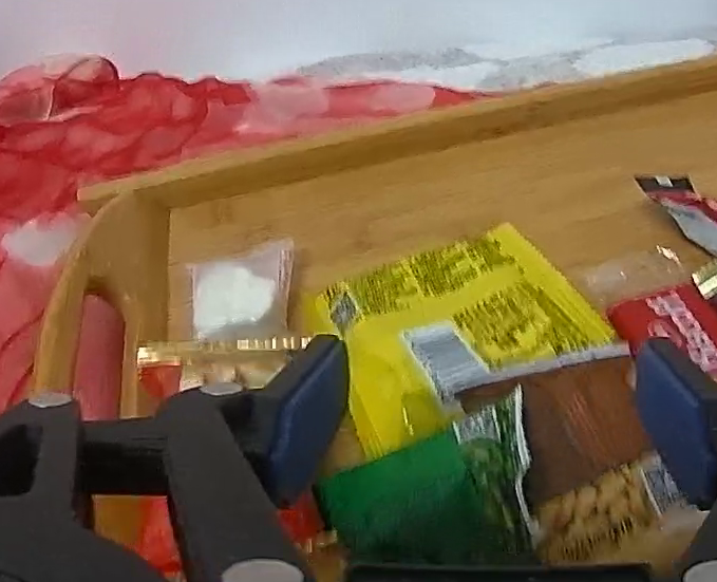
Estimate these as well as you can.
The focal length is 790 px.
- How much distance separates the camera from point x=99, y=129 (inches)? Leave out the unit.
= 19.3
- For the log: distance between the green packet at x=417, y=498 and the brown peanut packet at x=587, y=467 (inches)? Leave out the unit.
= 1.9
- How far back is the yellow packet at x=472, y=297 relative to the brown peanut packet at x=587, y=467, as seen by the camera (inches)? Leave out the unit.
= 2.2
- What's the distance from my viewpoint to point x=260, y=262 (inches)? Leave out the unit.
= 11.8
